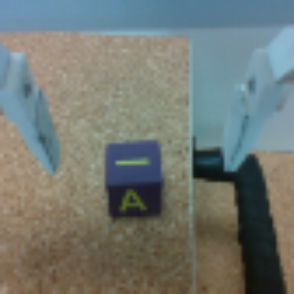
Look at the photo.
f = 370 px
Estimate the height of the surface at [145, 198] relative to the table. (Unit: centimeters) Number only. 2.1
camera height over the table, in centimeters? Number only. 20.9
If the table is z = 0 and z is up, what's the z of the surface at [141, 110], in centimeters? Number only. 0.0
